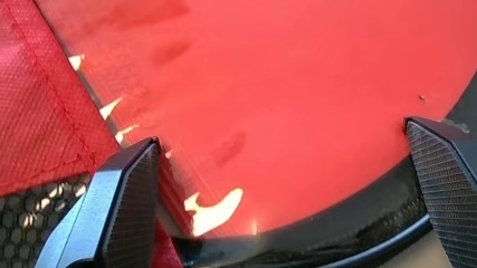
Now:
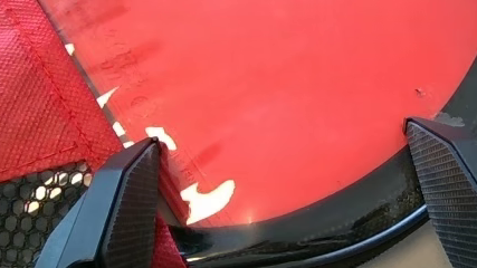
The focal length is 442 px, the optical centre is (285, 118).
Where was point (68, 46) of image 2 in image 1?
[72, 59]
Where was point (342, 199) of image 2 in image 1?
[345, 207]
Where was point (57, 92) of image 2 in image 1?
[61, 104]
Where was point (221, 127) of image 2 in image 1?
[224, 136]
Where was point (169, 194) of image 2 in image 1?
[171, 204]
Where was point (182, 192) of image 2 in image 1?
[185, 202]
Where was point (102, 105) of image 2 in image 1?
[105, 117]
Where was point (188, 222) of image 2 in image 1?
[192, 235]
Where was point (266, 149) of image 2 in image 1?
[269, 157]
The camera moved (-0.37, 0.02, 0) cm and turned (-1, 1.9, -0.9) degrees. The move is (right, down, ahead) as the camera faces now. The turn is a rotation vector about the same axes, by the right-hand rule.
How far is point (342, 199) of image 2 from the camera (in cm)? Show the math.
Same point in image 1: (345, 207)
Lens distortion: small
Corrected for the turn = (345, 207) rotated by (1, -1.9, 0.9) degrees = (329, 199)
Shift in x = 329 − 342 = -13 px
Pixels from centre = 329 − 285 = 44 px
Depth = (focal length × move right − pixels from centre × move ahead) / shift = (442 × (-0.37) − 44 × 0) / (-13) = (-163.54 − 0) / (-13) = -163.54 / (-13) = 12.6 cm
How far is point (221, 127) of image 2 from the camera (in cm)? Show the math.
Same point in image 1: (224, 136)
Lens distortion: small
Corrected for the turn = (224, 136) rotated by (1, -1.9, 0.9) degrees = (209, 127)
Shift in x = 209 − 221 = -12 px
Pixels from centre = 209 − 285 = -76 px
Depth = (focal length × move right − pixels from centre × move ahead) / shift = (442 × (-0.37) − (-76) × 0) / (-12) = (-163.54 − 0) / (-12) = -163.54 / (-12) = 13.6 cm
